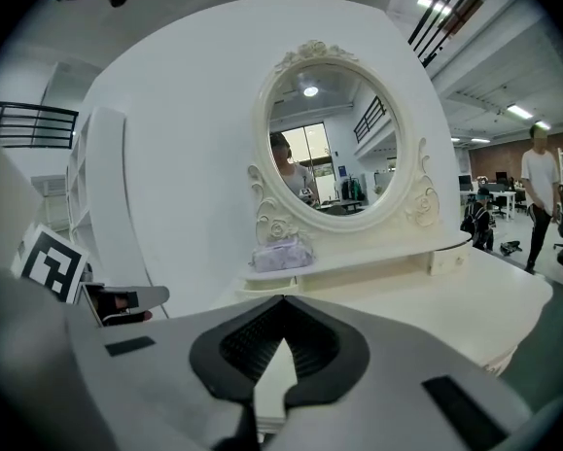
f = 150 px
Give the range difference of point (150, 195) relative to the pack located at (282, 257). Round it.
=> 9 in
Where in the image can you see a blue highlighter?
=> Not in frame
